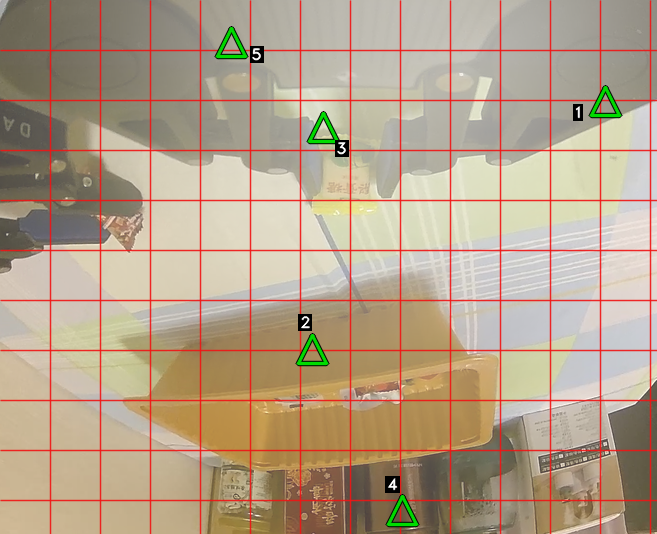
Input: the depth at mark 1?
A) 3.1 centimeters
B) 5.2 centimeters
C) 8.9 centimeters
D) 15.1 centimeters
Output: B
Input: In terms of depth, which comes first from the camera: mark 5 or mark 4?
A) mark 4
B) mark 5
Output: B
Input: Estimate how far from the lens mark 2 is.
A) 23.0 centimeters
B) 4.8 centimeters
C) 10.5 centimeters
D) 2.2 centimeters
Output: A
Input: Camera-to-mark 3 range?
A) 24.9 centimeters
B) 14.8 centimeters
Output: B
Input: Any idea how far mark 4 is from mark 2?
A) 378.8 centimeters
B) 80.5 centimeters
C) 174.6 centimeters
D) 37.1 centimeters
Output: D
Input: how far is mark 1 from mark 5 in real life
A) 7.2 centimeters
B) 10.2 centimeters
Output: A
